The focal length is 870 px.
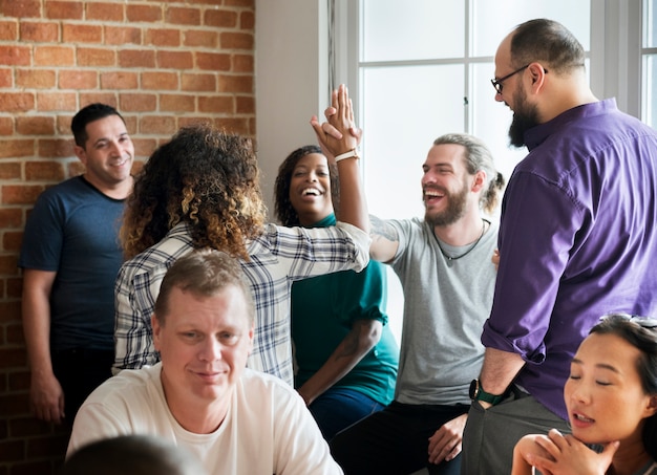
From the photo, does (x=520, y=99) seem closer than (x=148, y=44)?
Yes

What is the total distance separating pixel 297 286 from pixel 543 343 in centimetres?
130

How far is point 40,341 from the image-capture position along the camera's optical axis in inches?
140

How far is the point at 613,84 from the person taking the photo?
3.22 meters

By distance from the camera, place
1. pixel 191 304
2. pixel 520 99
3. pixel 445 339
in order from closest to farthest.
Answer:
pixel 191 304
pixel 520 99
pixel 445 339

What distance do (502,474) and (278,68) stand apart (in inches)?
96.1

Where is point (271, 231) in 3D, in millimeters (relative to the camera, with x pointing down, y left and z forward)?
(-17, 158, 2398)

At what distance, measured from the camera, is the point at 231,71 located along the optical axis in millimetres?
4152

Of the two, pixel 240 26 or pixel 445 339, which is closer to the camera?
pixel 445 339

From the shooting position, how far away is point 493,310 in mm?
2182

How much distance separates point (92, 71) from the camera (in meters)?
3.86

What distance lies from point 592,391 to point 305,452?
63 cm

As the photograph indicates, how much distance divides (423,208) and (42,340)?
5.56 feet

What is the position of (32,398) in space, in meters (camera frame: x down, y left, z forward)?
(0.67, 1.23, 3.61)

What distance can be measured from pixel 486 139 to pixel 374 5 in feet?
2.73

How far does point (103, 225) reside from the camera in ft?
11.8

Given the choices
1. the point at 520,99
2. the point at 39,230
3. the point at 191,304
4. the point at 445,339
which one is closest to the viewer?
the point at 191,304

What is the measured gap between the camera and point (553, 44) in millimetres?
2244

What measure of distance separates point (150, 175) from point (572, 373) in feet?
4.23

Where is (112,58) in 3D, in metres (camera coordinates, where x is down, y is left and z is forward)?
(-0.80, 0.97, 3.90)

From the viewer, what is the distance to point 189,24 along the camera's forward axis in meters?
4.04

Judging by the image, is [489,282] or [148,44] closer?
[489,282]

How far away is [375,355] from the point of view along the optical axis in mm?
3293
